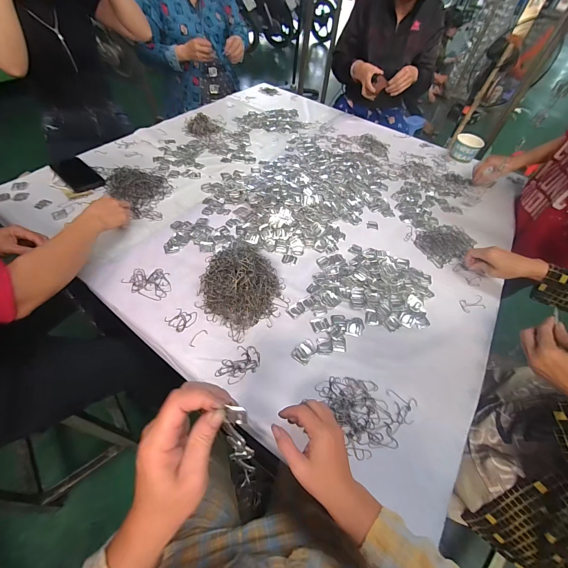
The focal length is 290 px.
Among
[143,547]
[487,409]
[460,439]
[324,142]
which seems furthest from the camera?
[324,142]

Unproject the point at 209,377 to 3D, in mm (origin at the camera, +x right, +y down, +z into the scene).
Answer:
(-130, 163, 512)

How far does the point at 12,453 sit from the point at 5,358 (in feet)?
2.19

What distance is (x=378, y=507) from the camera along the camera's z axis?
349 millimetres

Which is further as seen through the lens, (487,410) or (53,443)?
(53,443)

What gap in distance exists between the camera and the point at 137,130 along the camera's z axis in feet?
3.28

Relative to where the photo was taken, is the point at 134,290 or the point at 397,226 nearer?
the point at 134,290

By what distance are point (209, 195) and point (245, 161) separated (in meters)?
0.22

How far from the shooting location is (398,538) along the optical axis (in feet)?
1.04

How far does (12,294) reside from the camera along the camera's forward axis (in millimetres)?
418

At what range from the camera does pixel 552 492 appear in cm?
46.4

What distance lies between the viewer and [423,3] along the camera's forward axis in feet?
3.53

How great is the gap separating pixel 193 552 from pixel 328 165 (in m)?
0.99

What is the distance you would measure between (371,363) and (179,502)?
40.7cm

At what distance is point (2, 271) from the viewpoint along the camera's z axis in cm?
40.8

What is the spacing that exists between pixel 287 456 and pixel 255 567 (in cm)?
14.3

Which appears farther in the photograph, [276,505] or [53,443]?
[53,443]

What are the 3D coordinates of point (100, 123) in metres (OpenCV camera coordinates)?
(-0.654, -0.574, 1.005)

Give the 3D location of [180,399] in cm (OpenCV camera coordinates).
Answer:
(-8.6, 9.6, 24.6)

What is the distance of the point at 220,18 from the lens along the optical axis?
3.899 ft

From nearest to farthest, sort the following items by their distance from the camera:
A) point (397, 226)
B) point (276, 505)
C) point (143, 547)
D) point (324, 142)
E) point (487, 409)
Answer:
point (143, 547), point (276, 505), point (487, 409), point (397, 226), point (324, 142)

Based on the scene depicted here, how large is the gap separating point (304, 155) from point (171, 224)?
1.761ft

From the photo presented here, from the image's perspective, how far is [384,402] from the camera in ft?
1.67
